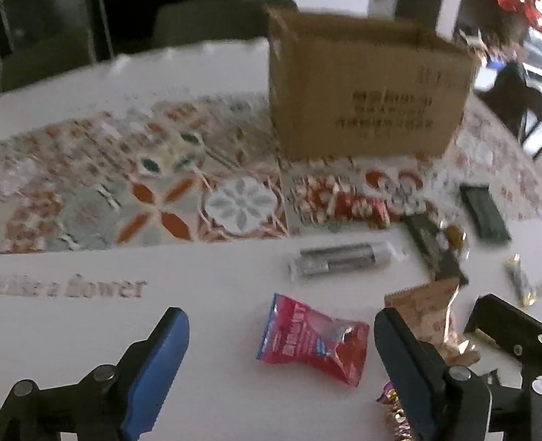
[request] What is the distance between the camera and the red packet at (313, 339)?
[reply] It's about 0.21 meters away.
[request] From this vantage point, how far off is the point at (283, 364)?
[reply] I'd say 0.22 meters.
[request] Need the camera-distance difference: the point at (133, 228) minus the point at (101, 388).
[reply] About 0.23 meters.
